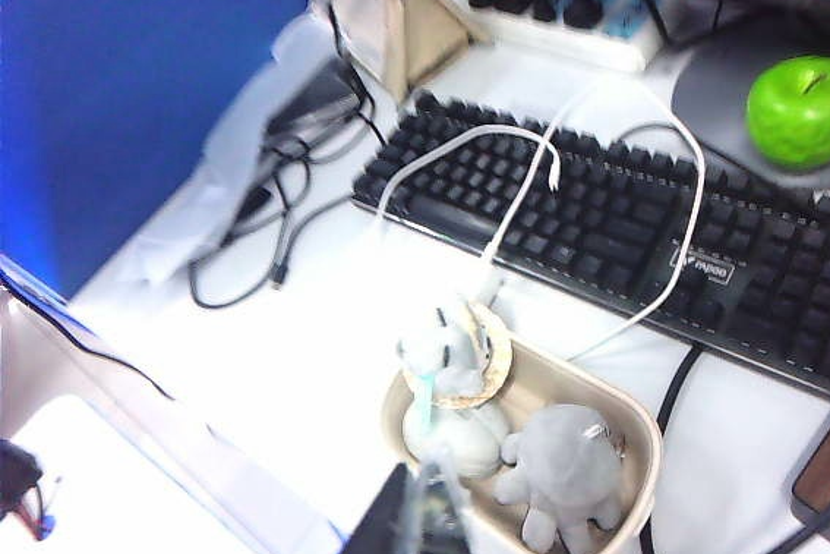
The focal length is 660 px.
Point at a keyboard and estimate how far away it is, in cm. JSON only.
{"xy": [788, 270], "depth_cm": 45.0}
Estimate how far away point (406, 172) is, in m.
0.603
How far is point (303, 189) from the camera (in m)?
0.675
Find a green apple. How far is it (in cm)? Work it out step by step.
Position in the image: (805, 112)
Edges: (805, 56), (805, 169)
Span in pixels = 169 − 56 = 113 px
Physical span ≈ 8.3 cm
Depth = focal length × physical span / span in pixels = 660 × 8.3 / 113 = 48.5 cm
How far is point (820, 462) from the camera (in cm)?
37.7
